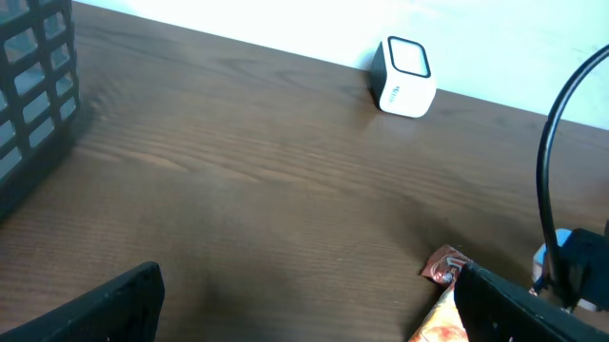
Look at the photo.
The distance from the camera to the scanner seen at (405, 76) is forty-seven centimetres.
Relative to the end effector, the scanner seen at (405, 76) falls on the right.
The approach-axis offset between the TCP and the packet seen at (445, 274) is fourteen centimetres.
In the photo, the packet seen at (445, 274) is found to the right of the gripper.
